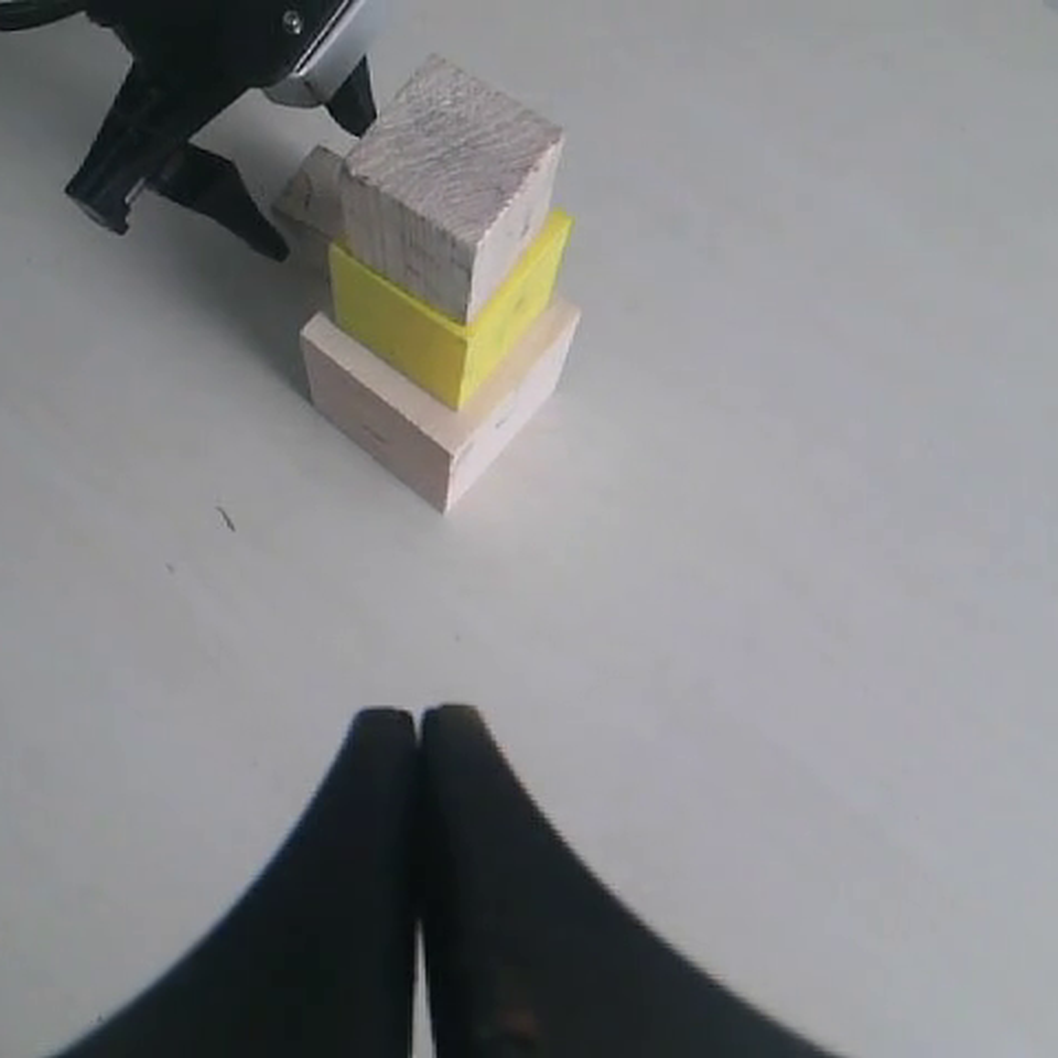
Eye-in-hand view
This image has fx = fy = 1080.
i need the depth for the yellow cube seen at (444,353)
37.9 cm.

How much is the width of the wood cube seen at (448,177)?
6.5 cm.

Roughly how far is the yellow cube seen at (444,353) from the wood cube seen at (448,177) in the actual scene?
7.3 cm.

